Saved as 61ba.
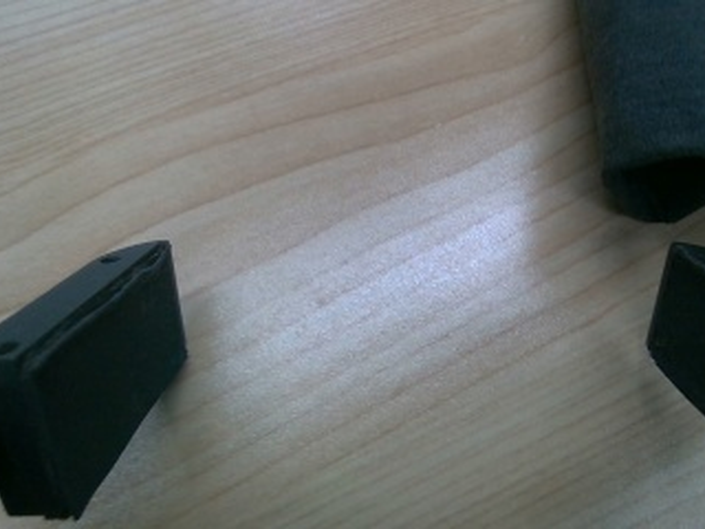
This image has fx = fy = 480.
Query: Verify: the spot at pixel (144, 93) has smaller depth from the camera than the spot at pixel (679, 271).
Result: no
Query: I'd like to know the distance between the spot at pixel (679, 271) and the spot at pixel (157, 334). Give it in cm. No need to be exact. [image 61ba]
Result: 9cm
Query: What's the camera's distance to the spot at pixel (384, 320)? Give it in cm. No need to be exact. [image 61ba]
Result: 10cm
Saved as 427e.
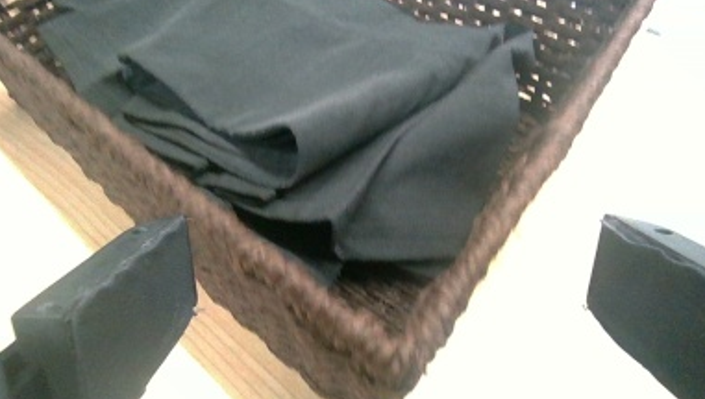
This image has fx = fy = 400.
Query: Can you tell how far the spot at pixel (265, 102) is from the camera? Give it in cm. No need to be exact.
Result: 26cm
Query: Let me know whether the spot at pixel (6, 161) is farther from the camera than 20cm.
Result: yes
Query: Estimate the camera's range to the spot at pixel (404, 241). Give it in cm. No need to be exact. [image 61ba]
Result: 11cm
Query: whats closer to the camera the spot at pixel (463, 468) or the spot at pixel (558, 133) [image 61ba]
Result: the spot at pixel (463, 468)
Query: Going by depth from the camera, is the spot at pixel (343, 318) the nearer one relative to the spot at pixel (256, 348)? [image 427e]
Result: yes
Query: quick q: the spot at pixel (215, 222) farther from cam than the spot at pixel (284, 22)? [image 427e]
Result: no
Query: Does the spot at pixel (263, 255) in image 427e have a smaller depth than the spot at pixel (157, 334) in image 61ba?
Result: no
